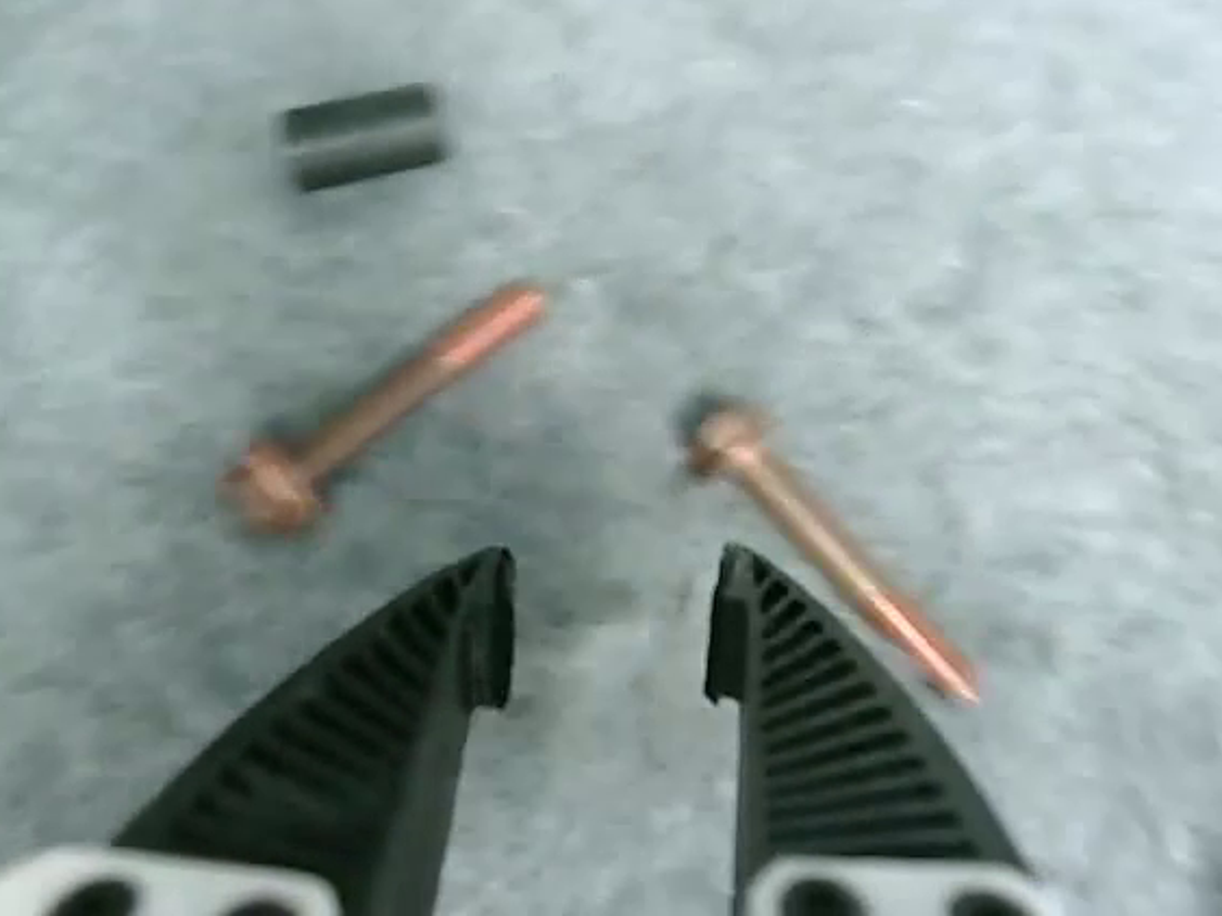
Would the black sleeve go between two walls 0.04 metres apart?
yes

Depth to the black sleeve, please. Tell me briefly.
The black sleeve appears at a camera distance of 0.205 metres.

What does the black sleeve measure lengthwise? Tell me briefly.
In real life, the black sleeve is about 0.034 metres long.

